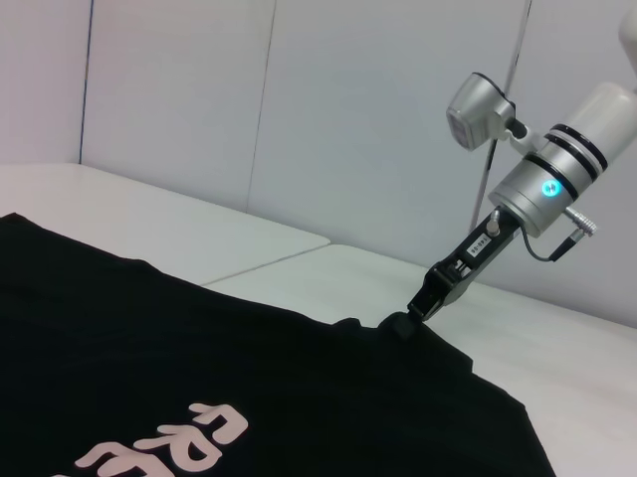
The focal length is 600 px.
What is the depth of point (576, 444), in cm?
45.6
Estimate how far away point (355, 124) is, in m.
0.888
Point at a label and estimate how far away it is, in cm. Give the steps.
Pixel: (483, 240)
Edge pixels: (469, 254), (487, 236)
Span in the image = √((487 − 469)² + (254 − 236)²) = 25 px
Physical span ≈ 2.1 cm
Distance = focal length × physical span / span in the image = 600 × 2.1 / 25 = 50.4 cm
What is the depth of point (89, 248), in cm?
67.1
